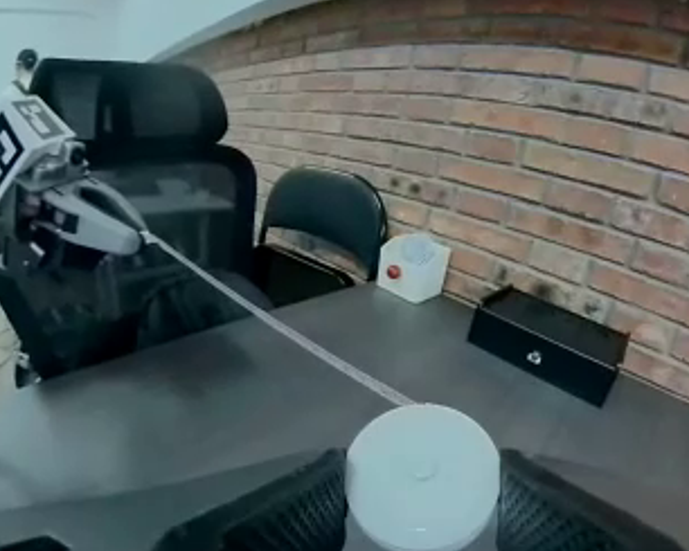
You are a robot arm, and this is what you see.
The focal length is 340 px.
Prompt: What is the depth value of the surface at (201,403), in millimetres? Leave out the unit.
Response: 385

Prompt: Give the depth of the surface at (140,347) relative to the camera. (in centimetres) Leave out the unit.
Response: 53

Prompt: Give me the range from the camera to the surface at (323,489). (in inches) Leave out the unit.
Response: 3

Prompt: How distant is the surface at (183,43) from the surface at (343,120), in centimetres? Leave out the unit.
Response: 119

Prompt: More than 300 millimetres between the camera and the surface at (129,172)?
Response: Yes.

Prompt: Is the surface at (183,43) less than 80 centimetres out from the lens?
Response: No.

